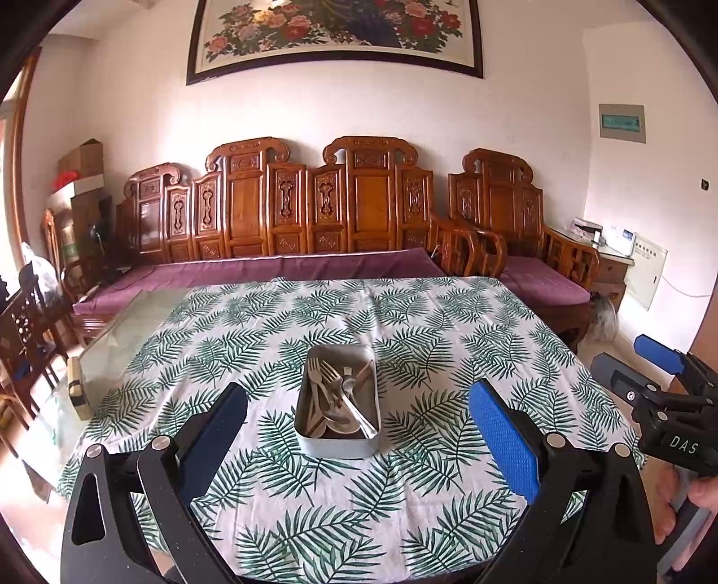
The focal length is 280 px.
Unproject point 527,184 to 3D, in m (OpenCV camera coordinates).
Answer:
(1.080, -0.776, 1.409)

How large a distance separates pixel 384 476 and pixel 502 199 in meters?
1.656

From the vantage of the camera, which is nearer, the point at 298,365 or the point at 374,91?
the point at 298,365

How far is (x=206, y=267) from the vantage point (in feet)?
4.339

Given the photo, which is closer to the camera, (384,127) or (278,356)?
(278,356)

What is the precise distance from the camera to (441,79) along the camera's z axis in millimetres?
1176

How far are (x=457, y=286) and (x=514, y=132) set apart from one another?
133.7cm

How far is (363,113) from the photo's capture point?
127.5 centimetres

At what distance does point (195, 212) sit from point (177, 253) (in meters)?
0.278

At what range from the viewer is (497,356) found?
55.7cm

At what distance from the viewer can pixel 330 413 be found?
0.390 meters

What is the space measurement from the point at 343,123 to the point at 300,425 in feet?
4.928

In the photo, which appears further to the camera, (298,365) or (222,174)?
(222,174)

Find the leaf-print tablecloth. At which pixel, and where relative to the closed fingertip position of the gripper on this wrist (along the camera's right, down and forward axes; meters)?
(426, 314), offset (0.180, -0.012, 0.581)

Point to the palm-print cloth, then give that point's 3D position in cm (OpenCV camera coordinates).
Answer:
(448, 341), at (20.8, 8.1, 61.0)

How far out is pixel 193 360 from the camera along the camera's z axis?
0.527 m

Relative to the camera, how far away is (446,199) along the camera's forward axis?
1.495 meters

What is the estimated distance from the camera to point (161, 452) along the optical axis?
0.198 feet

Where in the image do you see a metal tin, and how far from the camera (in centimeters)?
(337, 442), 33.3 centimeters

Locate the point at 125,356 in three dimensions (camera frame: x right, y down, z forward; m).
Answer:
(-0.601, 0.129, 0.513)
